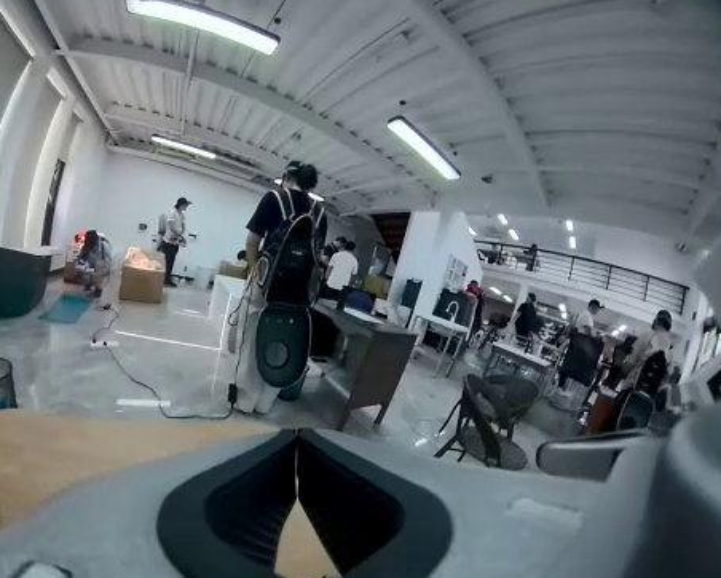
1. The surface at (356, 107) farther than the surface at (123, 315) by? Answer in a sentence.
It's 0.71 meters farther away.
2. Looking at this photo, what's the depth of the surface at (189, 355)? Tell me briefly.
Somewhere near 1.67 meters.
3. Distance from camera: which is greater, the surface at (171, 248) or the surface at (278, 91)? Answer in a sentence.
The surface at (171, 248) is further away.
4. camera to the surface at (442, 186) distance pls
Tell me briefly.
Approximately 4.03 meters.
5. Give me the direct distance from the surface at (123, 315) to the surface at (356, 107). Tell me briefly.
approx 3.56 meters
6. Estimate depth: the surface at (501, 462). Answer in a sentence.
The surface at (501, 462) sits about 0.95 meters away.
